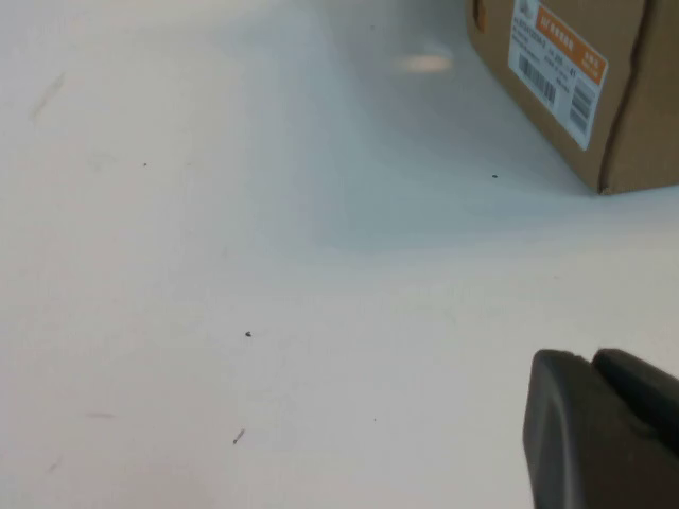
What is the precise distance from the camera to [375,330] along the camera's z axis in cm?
27.9

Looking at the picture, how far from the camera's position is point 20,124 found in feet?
1.387

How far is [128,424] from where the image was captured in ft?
0.822

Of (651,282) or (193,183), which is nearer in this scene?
(651,282)

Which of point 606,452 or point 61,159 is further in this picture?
point 61,159

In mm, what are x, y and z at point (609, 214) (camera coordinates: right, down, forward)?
(138, -27, 328)

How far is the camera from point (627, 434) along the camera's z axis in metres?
0.081

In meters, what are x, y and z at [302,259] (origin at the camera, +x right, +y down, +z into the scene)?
(-0.016, -0.005, 0.315)

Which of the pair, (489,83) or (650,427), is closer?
(650,427)

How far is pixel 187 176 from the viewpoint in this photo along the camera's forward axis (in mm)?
372

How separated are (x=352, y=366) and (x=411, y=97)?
0.228 m

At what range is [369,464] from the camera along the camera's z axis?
23.3 cm

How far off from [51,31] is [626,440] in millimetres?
568

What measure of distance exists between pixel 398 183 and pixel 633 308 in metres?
0.137

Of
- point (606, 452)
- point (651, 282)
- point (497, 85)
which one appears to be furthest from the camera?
point (497, 85)

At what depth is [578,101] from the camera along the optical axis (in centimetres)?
34.3

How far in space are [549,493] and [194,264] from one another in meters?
0.242

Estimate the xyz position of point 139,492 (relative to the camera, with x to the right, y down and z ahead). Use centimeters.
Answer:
(-6.9, 7.9, 23.0)

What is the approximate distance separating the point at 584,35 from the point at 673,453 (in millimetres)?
292

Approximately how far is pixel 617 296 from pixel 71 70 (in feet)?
1.325

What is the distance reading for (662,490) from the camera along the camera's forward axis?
0.067 metres

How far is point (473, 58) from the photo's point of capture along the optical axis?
0.463m

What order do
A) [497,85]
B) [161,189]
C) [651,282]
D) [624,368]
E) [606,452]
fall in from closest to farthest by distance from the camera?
[606,452], [624,368], [651,282], [161,189], [497,85]
